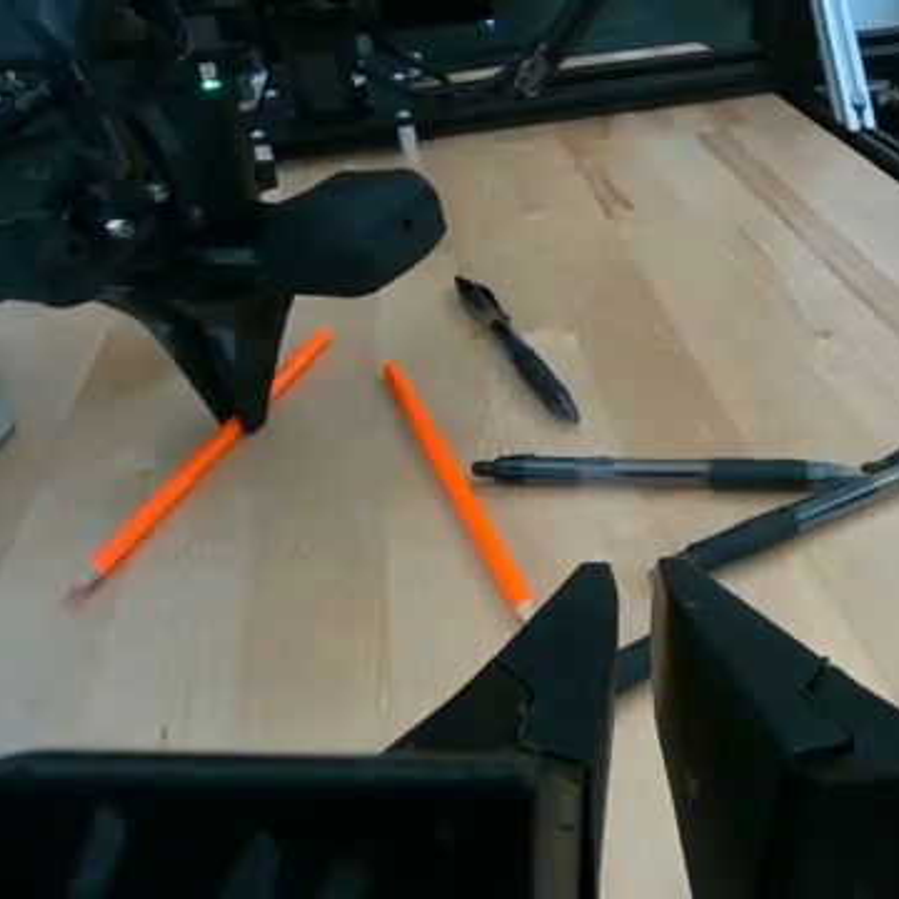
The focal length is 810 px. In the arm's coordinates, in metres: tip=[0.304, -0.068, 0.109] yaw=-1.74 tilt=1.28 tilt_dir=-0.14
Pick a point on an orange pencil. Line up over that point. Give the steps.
Orange pencil: at (450, 475)
Spot straight below the gripper: below the image
Error right in the image ≈ -0.061 m
Error up in the image ≈ 0.165 m
Image right, in the arm's axes = (cos(yaw), sin(yaw)) = (cos(-1.74), sin(-1.74)) = (-0.168, -0.986)
Image up, in the arm's axes = (-sin(yaw), cos(yaw)) = (0.986, -0.168)
Move = error right × image right + error up × image up = -0.061 × (-0.168, -0.986) + 0.165 × (0.986, -0.168) = (0.173, 0.032) m
Target = tip + move = (0.304, -0.068) + (0.173, 0.032) = (0.477, -0.036) m
Length of the move = √(0.173² + 0.032²) = 0.176 m
Lined up before moving (within 0.02 m)? 0.176 ≥ 0.02, so no
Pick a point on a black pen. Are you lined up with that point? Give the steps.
Black pen: at (480, 300)
Spot straight below the gripper: below the image
Error right in the image ≈ -0.059 m
Error up in the image ≈ 0.292 m
Image right, in the arm's axes = (cos(yaw), sin(yaw)) = (cos(-1.74), sin(-1.74)) = (-0.168, -0.986)
Image up, in the arm's axes = (-sin(yaw), cos(yaw)) = (0.986, -0.168)
Move = error right × image right + error up × image up = -0.059 × (-0.168, -0.986) + 0.292 × (0.986, -0.168) = (0.298, 0.009) m
Target = tip + move = (0.304, -0.068) + (0.298, 0.009) = (0.602, -0.059) m
Length of the move = √(0.298² + 0.009²) = 0.298 m
Lined up (within 0.02 m)? 0.298 ≥ 0.02, so no
